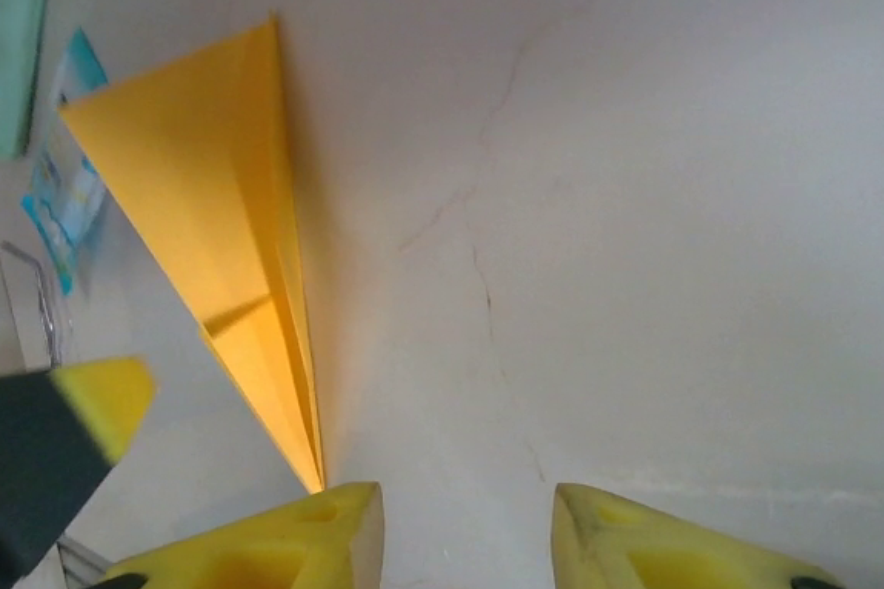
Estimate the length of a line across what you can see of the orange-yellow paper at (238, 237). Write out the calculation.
Real size ≈ 16.0 cm
Edges: (167, 66), (319, 430)
Size in pixels = √((319 - 167)² + (430 - 66)²) = 394 px
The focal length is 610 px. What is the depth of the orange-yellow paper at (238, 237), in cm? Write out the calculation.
Depth = focal length × real size / size in pixels = 610 × 16.0 / 394 = 24.8 cm
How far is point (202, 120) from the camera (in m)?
0.230
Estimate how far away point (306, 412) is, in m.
0.267
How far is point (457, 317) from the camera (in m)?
0.206
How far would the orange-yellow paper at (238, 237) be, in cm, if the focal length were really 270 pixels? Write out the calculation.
Depth = focal length × real size / size in pixels = 270 × 16.0 / 394 = 11.0 cm
